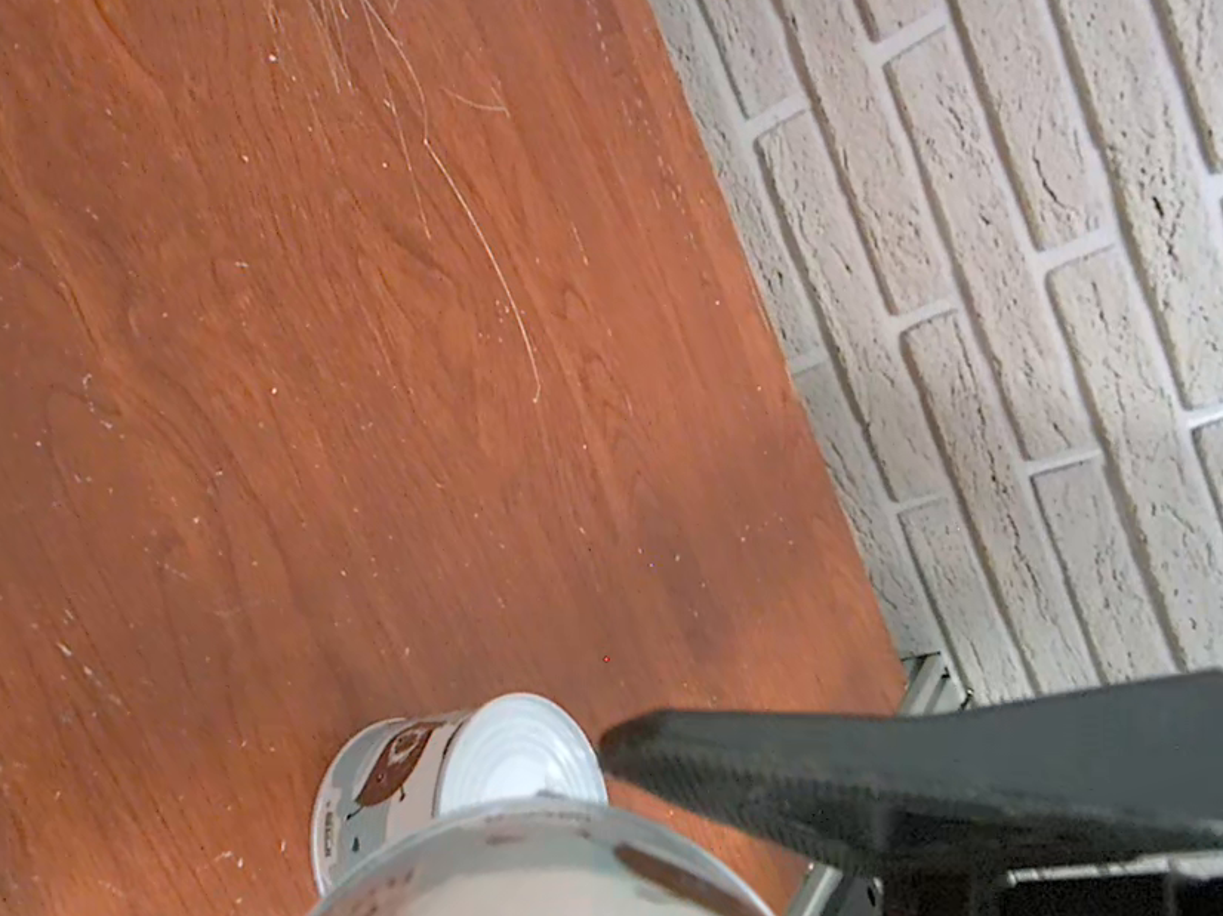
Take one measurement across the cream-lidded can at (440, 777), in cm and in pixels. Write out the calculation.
Physical size ≈ 8.9 cm
Opposite edges: (312, 820), (582, 732)
Size in pixels = √((582 − 312)² + (820 − 732)²) = 284 px
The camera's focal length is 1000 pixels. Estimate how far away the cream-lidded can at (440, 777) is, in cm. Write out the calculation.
Depth = focal length × physical size / size in pixels = 1000 × 8.9 / 284 = 31.3 cm
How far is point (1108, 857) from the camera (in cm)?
13.4
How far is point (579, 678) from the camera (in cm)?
43.1
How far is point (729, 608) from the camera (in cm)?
53.1
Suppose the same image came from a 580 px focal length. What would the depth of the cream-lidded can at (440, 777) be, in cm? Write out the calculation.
Depth = focal length × physical size / size in pixels = 580 × 8.9 / 284 = 18.2 cm
